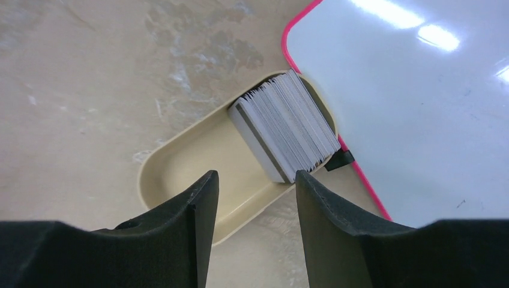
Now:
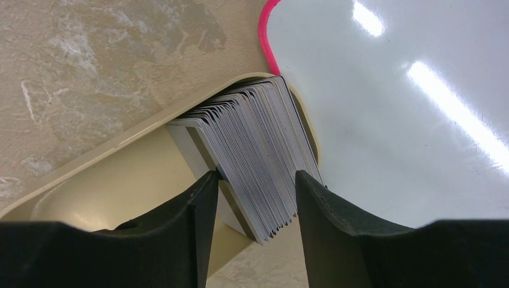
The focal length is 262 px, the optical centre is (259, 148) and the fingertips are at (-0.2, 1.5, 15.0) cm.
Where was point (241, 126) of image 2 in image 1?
[269, 101]
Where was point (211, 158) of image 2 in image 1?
[253, 125]
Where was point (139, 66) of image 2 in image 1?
[212, 82]
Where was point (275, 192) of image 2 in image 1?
[298, 144]
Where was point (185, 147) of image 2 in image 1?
[237, 122]
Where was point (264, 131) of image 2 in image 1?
[284, 103]
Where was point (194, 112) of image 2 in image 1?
[241, 98]
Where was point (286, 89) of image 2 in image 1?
[296, 75]
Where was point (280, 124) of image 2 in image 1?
[294, 98]
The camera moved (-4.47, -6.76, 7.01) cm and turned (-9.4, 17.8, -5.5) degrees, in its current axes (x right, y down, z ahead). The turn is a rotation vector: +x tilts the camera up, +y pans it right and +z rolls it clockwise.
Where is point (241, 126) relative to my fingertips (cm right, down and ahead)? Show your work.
In image 1: (269, 101)
Lens distortion: small
Corrected for the turn = (269, 101) rotated by (9.4, -17.8, 5.5) degrees = (191, 49)
Disparity in y = 49 − 126 = -77 px
Pixels from centre = 49 − 148 = -99 px
Depth = (focal length × move down − pixels from centre × move ahead) ÷ disparity = (262 × (-6.76) − (-99) × 7.01) ÷ (-77) = (-1771.12 − (-693.99)) ÷ (-77) = -1077.13 ÷ (-77) = 14.0 cm
Right of the camera = (x − centre x) × depth ÷ focal length = (241 − 259) × 14.0 ÷ 262 = -1.0 cm
Down from the camera = (y − centre y) × depth ÷ focal length = (126 − 148) × 14.0 ÷ 262 = -1.2 cm
Offset = (right, down, depth) − fingertips = (-1.0, -1.2, 14.0) − (-0.2, 1.5, 15.0) = (-0.8, -2.7, -1.0) cm
Is that point where the fingertips would close? no
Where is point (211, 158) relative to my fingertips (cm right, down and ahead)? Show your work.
In image 1: (253, 125)
Lens distortion: small
Corrected for the turn = (253, 125) rotated by (9.4, -17.8, 5.5) degrees = (171, 73)
Disparity in y = 73 − 158 = -85 px
Pixels from centre = 73 − 148 = -75 px
Depth = (focal length × move down − pixels from centre × move ahead) ÷ disparity = (262 × (-6.76) − (-75) × 7.01) ÷ (-85) = (-1771.12 − (-525.75)) ÷ (-85) = -1245.37 ÷ (-85) = 14.7 cm
Right of the camera = (x − centre x) × depth ÷ focal length = (211 − 259) × 14.7 ÷ 262 = -2.7 cm
Down from the camera = (y − centre y) × depth ÷ focal length = (158 − 148) × 14.7 ÷ 262 = 0.6 cm
Offset = (right, down, depth) − fingertips = (-2.7, 0.6, 14.7) − (-0.2, 1.5, 15.0) = (-2.5, -0.9, -0.3) cm
Is that point where the fingertips would close? maybe
